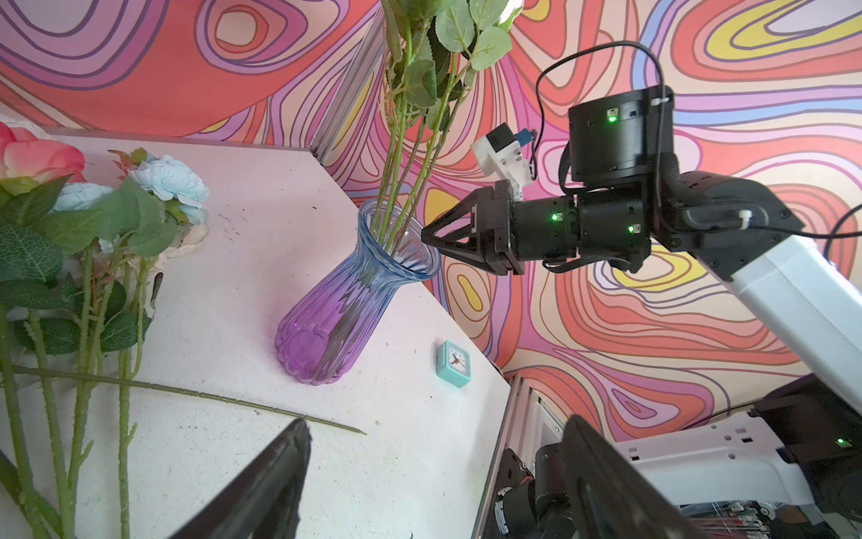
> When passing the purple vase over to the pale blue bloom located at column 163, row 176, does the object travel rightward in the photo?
no
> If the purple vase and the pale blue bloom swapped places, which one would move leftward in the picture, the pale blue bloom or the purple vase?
the purple vase
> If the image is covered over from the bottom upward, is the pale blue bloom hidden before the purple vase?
no
